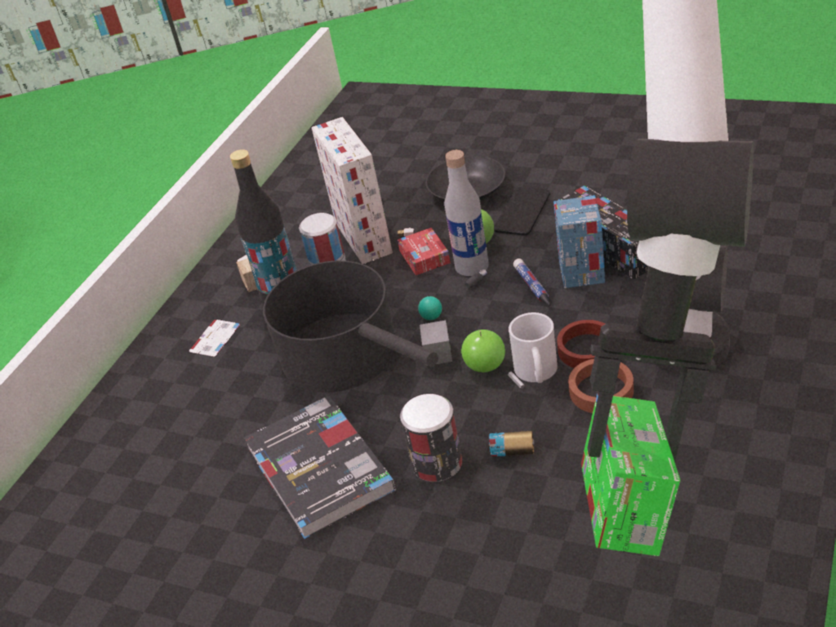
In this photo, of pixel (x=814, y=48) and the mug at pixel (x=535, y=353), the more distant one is pixel (x=814, y=48).
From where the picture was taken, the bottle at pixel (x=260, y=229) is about 5.9 ft away.
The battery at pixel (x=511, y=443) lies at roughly 5.0 ft from the camera.
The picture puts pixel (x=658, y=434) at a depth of 3.7 ft.
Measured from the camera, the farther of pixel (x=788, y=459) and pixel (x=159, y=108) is pixel (x=159, y=108).
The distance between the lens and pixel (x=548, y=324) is 5.4 ft.
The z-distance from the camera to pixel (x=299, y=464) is 5.2 ft.
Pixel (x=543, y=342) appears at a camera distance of 5.3 ft.
